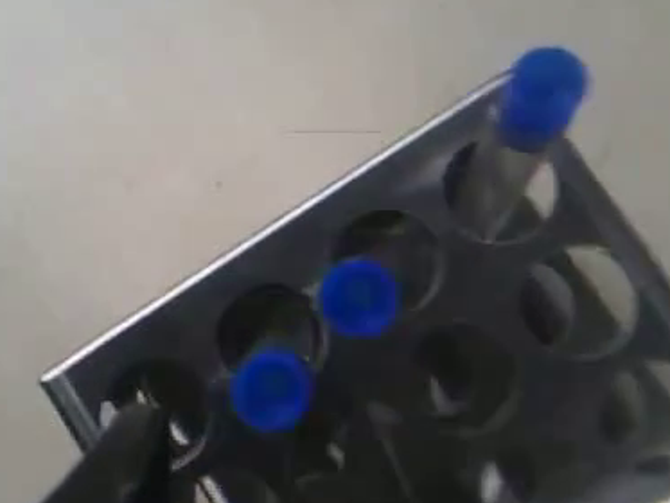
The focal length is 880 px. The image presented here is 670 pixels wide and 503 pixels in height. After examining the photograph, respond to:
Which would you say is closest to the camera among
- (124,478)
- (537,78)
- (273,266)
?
(124,478)

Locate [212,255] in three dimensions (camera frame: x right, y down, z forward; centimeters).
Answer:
(-3.5, 0.1, 25.4)

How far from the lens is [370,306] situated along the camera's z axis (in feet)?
0.46

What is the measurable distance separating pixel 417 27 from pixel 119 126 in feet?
0.30

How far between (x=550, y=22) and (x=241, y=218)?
0.11 metres

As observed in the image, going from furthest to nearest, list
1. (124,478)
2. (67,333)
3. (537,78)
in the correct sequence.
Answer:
(67,333) → (537,78) → (124,478)

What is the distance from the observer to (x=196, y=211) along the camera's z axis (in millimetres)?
255

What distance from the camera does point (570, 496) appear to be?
173 millimetres

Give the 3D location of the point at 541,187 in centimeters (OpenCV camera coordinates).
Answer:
(3.9, -1.2, 17.2)

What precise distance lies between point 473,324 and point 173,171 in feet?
0.39

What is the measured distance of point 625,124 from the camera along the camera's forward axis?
10.20 inches

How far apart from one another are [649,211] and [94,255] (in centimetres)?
15.8

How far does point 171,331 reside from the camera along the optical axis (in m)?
0.17

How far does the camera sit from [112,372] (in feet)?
0.55

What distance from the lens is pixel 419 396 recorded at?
174 mm

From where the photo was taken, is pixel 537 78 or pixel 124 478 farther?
pixel 537 78

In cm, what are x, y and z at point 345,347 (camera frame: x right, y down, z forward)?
(0.2, 1.8, 17.1)

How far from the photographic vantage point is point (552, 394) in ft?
0.56

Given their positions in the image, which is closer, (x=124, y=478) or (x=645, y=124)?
(x=124, y=478)

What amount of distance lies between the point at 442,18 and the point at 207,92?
0.07m

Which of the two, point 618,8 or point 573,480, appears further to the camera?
point 618,8

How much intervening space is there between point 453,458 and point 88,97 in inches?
6.07

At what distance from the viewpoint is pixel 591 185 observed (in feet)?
0.56
